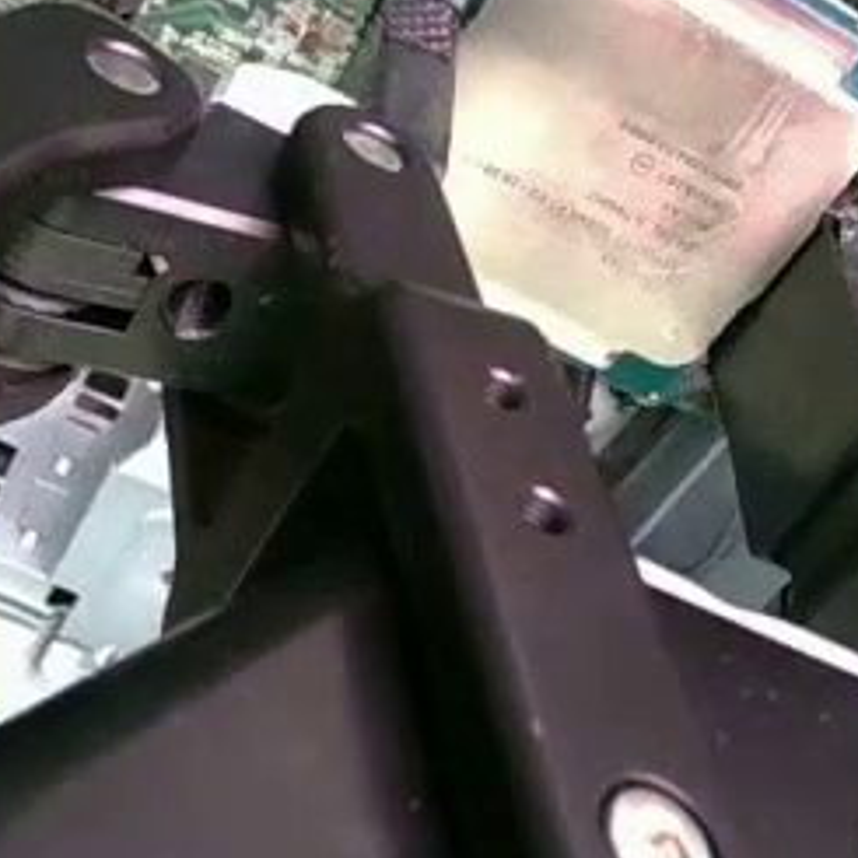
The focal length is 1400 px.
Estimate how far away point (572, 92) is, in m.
0.140
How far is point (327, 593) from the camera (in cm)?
7.5
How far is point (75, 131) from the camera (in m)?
0.094
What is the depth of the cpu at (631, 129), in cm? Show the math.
True size ≈ 4.2 cm
Endpoints: (468, 27), (800, 236)
Size in the image = √((800 - 468)² + (236 - 27)²) = 392 px
Distance from the camera = focal length × true size / size in the image = 1400 × 4.2 / 392 = 15.0 cm
